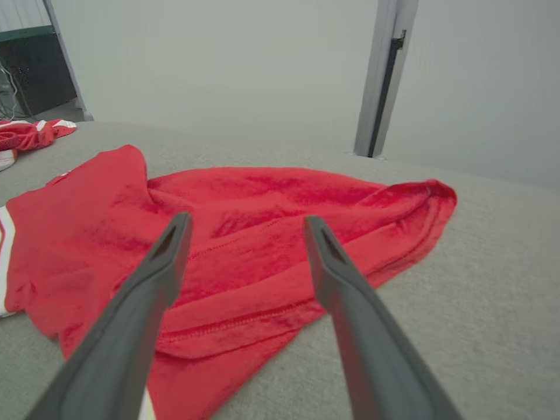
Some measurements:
Operator: What's the depth of point (390, 168) in this frame, in inches?
Robot: Along the camera's viewing axis, point (390, 168) is 15 inches out.
Operator: What's the camera depth reading for point (228, 14), in inches?
Robot: Measured from the camera, point (228, 14) is 25 inches away.
Operator: Which has the lower depth value, point (406, 358) or point (81, 296)?
Robot: Looking at point (406, 358) and point (81, 296), the camera sits closer to point (406, 358).
